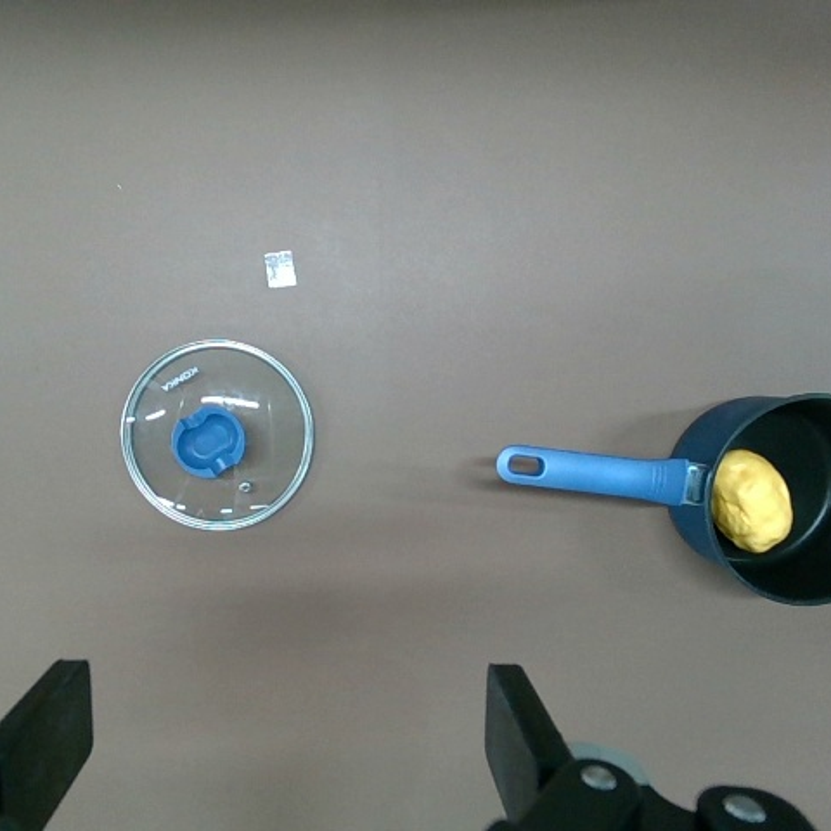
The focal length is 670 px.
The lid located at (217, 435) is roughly 0.17 meters across.
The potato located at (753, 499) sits 0.55 meters from the camera.
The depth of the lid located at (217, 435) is 0.56 meters.
